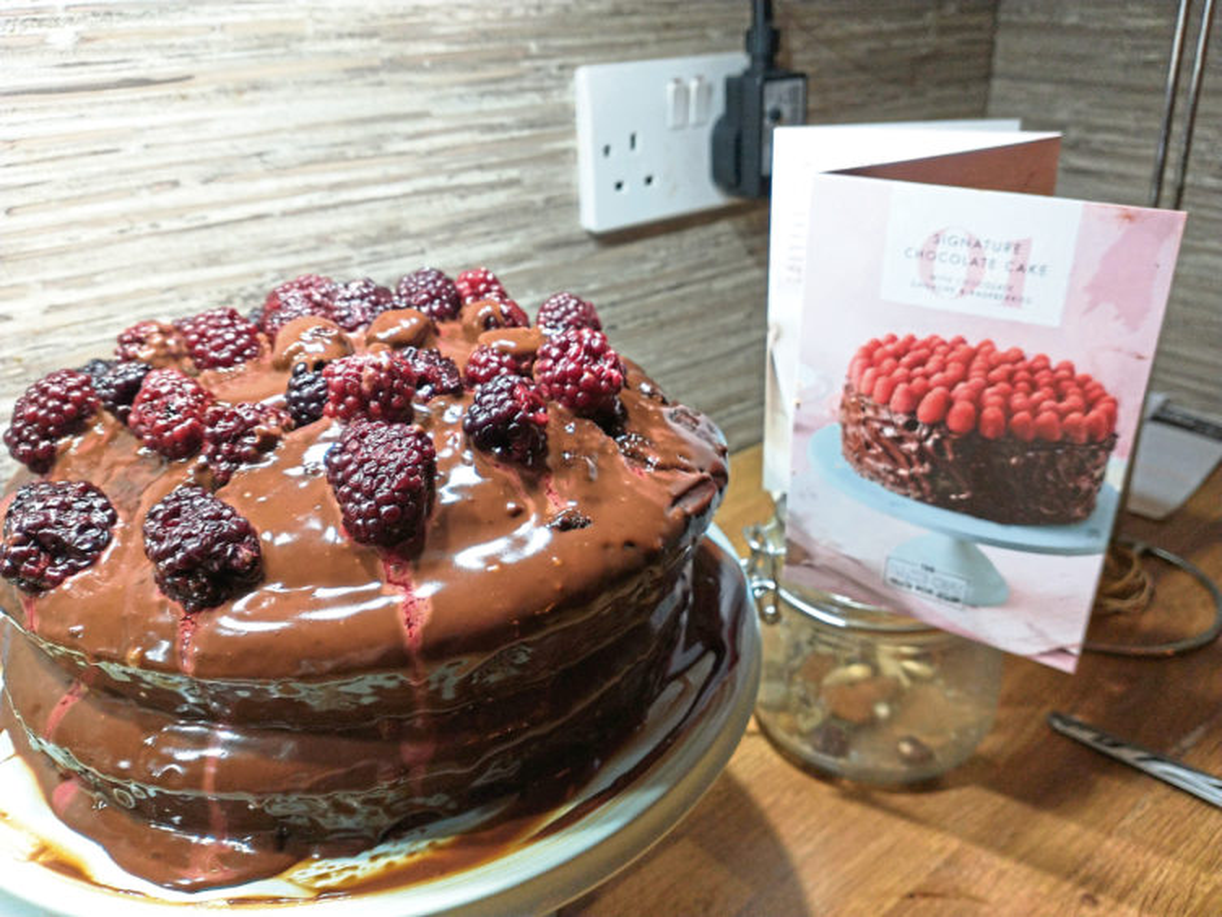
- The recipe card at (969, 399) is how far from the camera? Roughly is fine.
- 58 cm
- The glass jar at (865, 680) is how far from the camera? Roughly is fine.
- 71 cm
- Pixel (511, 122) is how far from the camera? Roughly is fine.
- 74 cm
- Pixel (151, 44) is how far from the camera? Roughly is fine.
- 63 cm
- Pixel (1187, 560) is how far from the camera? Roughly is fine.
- 81 cm
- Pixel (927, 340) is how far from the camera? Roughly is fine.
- 58 cm
